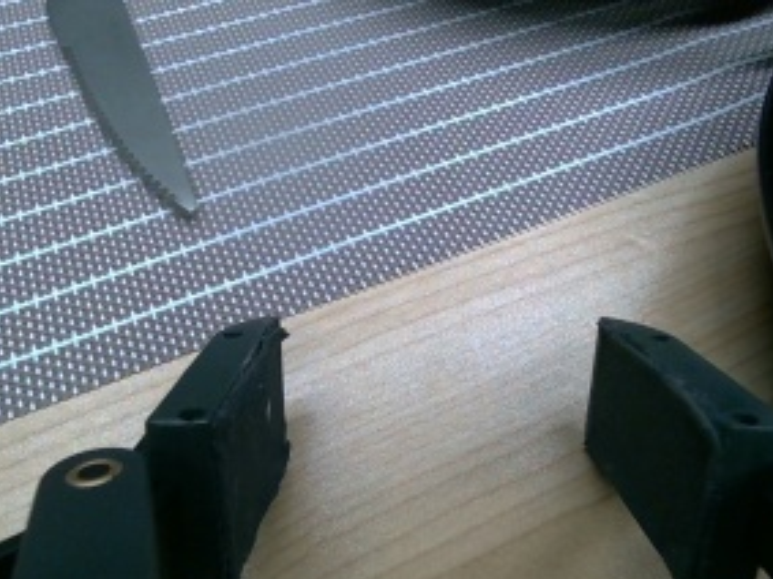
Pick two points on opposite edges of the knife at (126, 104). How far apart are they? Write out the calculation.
Physical size ≈ 1.6 cm
Opposite edges: (99, 116), (157, 92)
Size in pixels = √((157 - 99)² + (116 - 92)²) = 63 px
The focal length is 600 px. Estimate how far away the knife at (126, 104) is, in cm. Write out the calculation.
Depth = focal length · physical size / size in pixels = 600 · 1.6 / 63 = 15.2 cm
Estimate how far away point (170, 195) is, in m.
0.134
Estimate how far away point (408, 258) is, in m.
0.127
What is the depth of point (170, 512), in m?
0.068
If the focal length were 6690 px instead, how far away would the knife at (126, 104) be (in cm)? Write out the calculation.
Depth = focal length · physical size / size in pixels = 6690 · 1.6 / 63 = 169.9 cm
